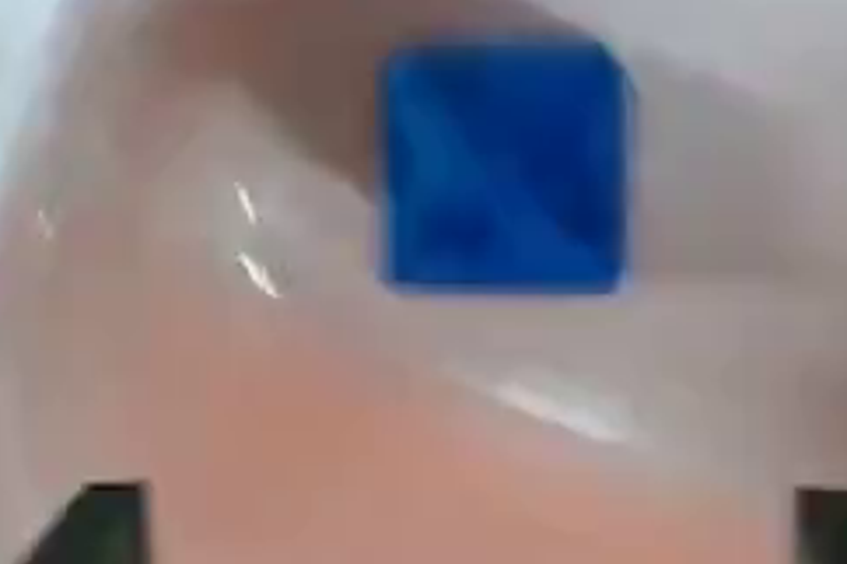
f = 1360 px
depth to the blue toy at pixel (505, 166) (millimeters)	308
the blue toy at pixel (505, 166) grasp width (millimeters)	57
